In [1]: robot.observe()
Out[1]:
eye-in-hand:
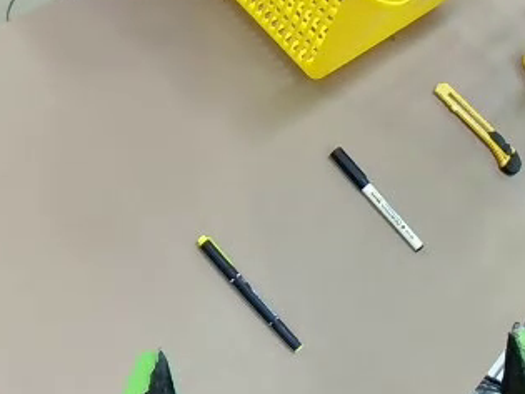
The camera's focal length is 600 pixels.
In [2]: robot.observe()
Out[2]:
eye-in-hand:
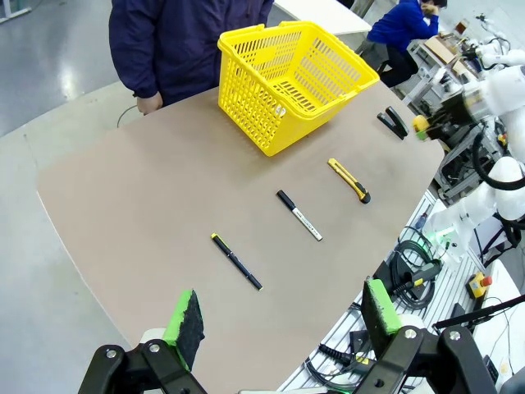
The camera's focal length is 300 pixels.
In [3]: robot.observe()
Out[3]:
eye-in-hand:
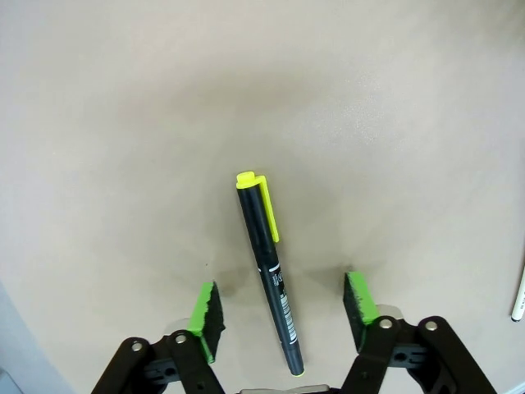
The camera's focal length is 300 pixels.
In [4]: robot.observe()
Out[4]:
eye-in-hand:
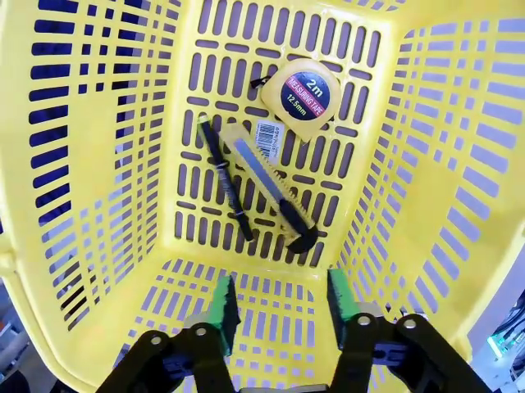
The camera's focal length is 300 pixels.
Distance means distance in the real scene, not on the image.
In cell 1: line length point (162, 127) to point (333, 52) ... 19.1 centimeters
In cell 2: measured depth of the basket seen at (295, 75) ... 81.7 centimeters
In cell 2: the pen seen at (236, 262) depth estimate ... 52.9 centimeters
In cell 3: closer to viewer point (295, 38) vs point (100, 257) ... point (295, 38)
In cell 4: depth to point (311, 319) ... 27.4 centimeters
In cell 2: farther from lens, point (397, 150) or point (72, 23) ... point (72, 23)
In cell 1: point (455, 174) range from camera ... 67.3 centimeters
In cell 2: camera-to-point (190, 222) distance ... 54.1 centimeters
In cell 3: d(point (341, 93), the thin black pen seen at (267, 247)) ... 8.0 centimeters
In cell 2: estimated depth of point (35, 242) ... 113.6 centimeters
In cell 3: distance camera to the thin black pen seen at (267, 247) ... 14.0 centimeters
